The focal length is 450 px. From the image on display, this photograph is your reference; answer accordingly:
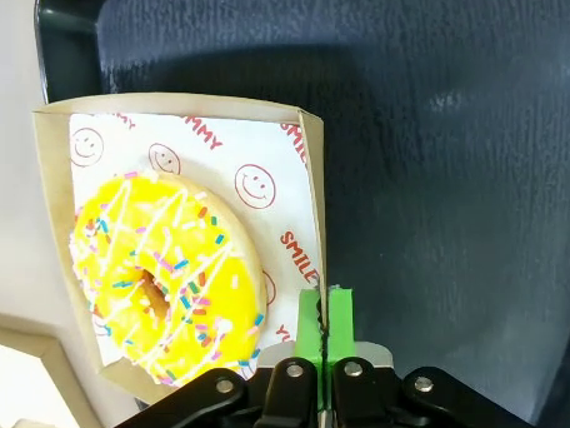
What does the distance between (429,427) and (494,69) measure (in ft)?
0.49

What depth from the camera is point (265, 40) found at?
18.4cm

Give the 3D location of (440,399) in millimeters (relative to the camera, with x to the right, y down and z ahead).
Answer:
(33, 41, 89)

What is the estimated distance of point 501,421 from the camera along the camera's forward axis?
0.262 feet

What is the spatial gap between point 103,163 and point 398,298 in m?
0.16

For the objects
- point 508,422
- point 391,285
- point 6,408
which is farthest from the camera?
point 6,408

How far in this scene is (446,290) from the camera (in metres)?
0.22

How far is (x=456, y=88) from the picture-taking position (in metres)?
0.18

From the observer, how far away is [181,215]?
0.518 feet

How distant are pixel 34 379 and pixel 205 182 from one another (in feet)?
0.94

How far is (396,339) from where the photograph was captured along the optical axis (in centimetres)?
24.2

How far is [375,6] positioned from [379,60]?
0.02 metres

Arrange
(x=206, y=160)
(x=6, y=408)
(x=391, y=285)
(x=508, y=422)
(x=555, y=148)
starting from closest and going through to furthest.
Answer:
(x=508, y=422), (x=206, y=160), (x=555, y=148), (x=391, y=285), (x=6, y=408)

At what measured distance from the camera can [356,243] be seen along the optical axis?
0.22 metres

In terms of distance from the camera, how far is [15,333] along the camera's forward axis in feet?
1.00

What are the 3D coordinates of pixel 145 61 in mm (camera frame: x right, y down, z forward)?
(-66, -70, 197)

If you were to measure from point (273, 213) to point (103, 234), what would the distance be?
6.9cm

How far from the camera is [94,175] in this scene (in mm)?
181

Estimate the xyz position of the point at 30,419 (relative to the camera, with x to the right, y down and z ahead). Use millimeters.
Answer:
(-257, 206, 373)

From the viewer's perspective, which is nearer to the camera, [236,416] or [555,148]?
[236,416]

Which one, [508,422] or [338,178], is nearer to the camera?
[508,422]

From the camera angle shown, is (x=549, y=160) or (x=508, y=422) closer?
(x=508, y=422)

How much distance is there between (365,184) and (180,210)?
89mm
